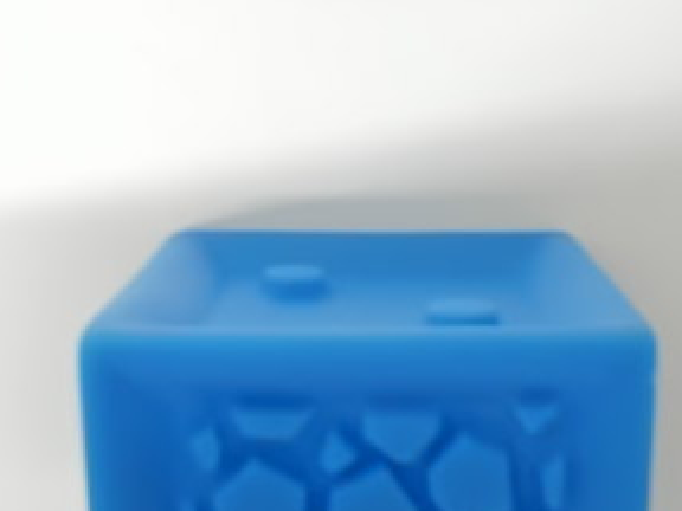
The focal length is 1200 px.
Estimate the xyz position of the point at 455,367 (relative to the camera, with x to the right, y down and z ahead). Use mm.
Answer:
(11, 10, 110)

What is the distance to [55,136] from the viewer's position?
0.157 metres

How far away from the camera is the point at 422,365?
4.36 inches

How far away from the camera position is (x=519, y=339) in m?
0.110

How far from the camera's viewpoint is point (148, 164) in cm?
15.7

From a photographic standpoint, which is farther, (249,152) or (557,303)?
(249,152)

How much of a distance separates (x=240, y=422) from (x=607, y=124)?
0.224 ft

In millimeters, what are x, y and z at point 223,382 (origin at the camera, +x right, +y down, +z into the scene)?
(-11, 12, 111)

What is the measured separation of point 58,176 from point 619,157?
2.84 inches

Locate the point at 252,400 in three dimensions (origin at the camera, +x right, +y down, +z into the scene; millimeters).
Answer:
(-8, 14, 112)

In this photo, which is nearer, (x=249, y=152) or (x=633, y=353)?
(x=633, y=353)

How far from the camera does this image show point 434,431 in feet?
0.367

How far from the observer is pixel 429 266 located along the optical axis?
14.7 cm

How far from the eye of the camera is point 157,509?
0.373 feet

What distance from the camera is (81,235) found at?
0.159m

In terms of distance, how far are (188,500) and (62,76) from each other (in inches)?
2.57

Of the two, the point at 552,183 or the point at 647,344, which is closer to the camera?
the point at 647,344

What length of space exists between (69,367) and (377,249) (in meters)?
0.045

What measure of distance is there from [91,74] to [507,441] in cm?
7.6

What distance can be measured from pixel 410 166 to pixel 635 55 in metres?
0.031

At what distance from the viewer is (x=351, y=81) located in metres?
0.154
